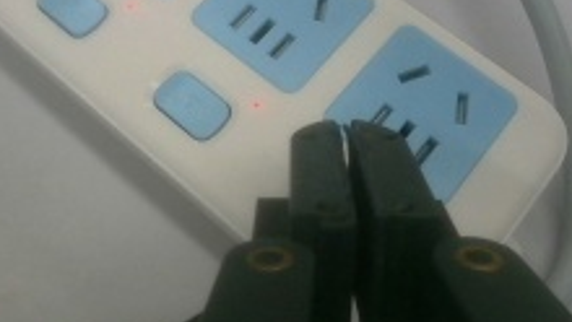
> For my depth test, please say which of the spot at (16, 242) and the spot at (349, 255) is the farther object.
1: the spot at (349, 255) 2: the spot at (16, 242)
2
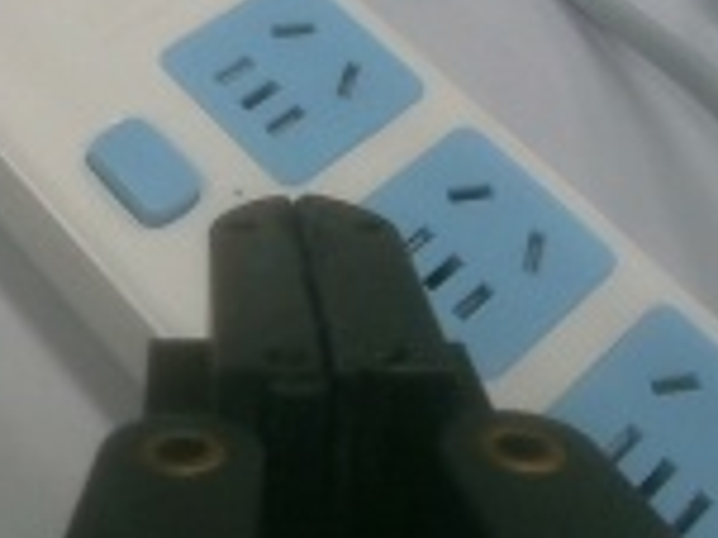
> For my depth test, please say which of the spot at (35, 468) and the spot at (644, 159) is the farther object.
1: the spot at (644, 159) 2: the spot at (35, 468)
1
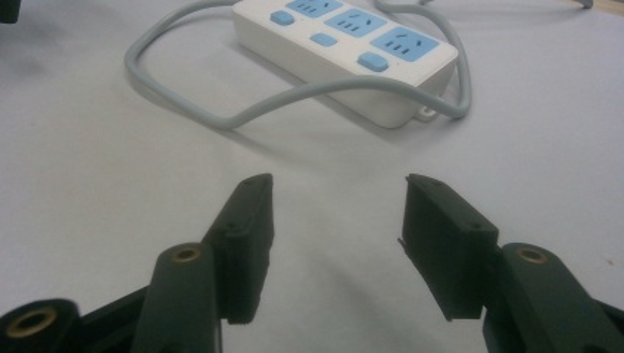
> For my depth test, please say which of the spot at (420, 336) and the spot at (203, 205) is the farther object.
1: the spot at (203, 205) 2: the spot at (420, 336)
1
